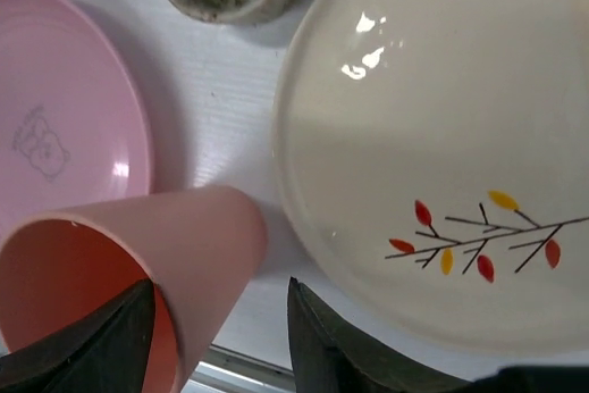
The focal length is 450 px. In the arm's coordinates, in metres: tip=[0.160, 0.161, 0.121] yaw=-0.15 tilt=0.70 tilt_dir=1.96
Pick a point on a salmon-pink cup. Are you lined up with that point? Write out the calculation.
Salmon-pink cup: at (196, 241)
Going straight down, the gripper lands at: (306, 217)
Gap right in the picture ≈ -0.021 m
Gap up in the picture ≈ 0.008 m (measured parallel to the ground, though from here the point appears below the landing spot)
Picture right, in the arm's axes = (cos(yaw), sin(yaw)) = (cos(-0.15), sin(-0.15)) = (0.989, -0.149)
Picture up, in the arm's axes = (-sin(yaw), cos(yaw)) = (0.149, 0.989)
Move = gap right · picture right + gap up · picture up = -0.021 · (0.989, -0.149) + 0.008 · (0.149, 0.989) = (-0.020, 0.011) m
Target = tip + move = (0.160, 0.161) + (-0.020, 0.011) = (0.140, 0.172) m
Length of the move = √((-0.020)² + 0.011²) = 0.023 m
Lined up (within 0.02 m)? 0.023 ≥ 0.02, so no
